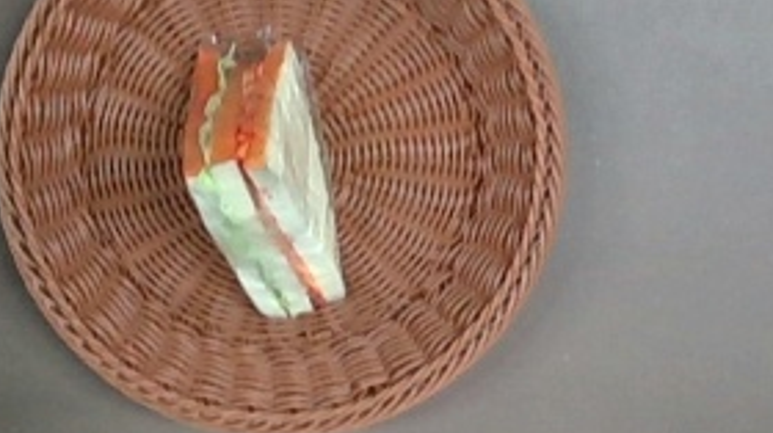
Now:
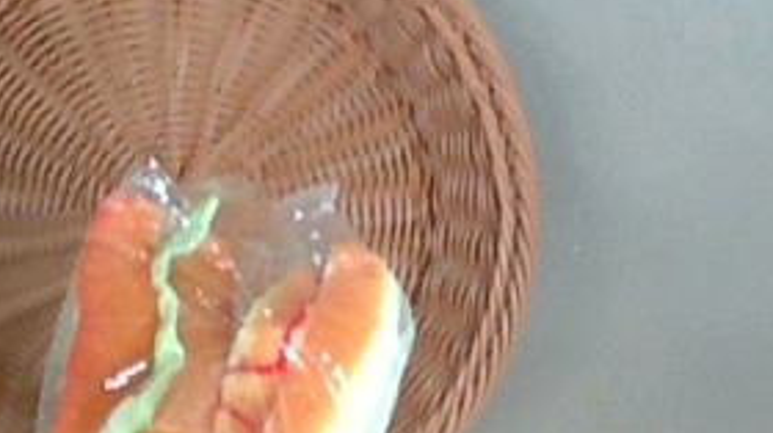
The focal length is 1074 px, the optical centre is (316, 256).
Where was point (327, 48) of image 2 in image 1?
[388, 15]
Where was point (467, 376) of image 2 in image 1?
[521, 259]
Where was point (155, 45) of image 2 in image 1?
[256, 25]
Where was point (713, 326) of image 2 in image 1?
[715, 220]
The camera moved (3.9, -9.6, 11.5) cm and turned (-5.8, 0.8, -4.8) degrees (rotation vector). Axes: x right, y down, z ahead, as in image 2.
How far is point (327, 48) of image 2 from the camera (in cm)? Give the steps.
Match in image 1: (388, 15)
Lens distortion: small
Without the rotation = (388, 15) rotated by (5.8, -0.8, 4.8) degrees = (400, -95)
Shift in y = -95 − 48 = -143 px
Pixels from centre = -95 − 256 = -351 px
Depth = (focal length × move down − pixels from centre × move ahead) / shift = (1074 × (-9.6) − (-351) × 11.5) / (-143) = (-10310.4 − (-4036.5)) / (-143) = -6273.9 / (-143) = 43.9 cm
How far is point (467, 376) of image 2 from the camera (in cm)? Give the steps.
Match in image 1: (521, 259)
Lens distortion: small
Without the rotation = (521, 259) rotated by (5.8, -0.8, 4.8) degrees = (510, 167)
Shift in y = 167 − 376 = -209 px
Pixels from centre = 167 − 256 = -89 px
Depth = (focal length × move down − pixels from centre × move ahead) / shift = (1074 × (-9.6) − (-89) × 11.5) / (-209) = (-10310.4 − (-1023.5)) / (-209) = -9286.9 / (-209) = 44.4 cm
